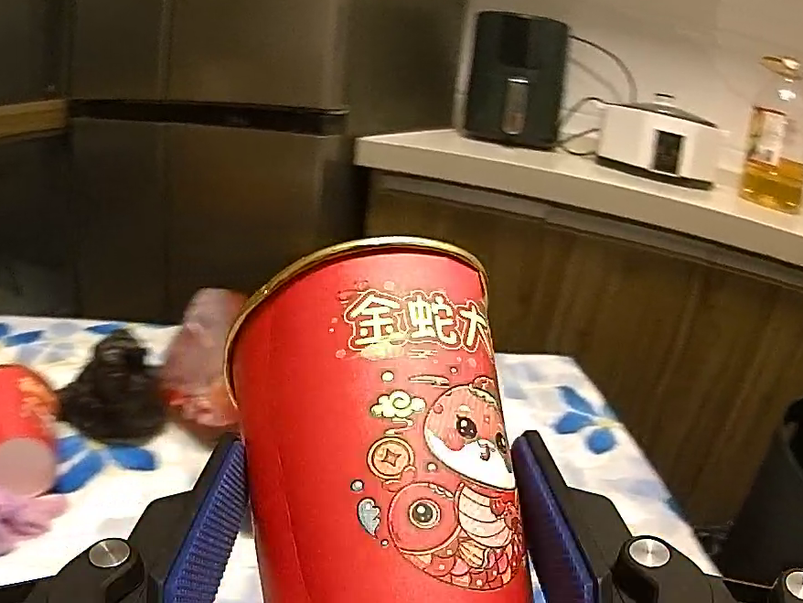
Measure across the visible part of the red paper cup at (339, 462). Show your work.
Actual span ≈ 5.2 cm
Edge pixels: (248, 476), (506, 438)
Span in pixels = √((506 - 248)² + (476 - 438)²) = 261 px
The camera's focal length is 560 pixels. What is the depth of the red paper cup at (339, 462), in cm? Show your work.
Distance from the camera = focal length × actual span / span in pixels = 560 × 5.2 / 261 = 11.2 cm
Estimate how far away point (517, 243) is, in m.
0.92
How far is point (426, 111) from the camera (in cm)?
122.4
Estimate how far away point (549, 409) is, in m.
0.50
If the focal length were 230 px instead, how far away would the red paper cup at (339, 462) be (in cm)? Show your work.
Distance from the camera = focal length × actual span / span in pixels = 230 × 5.2 / 261 = 4.6 cm
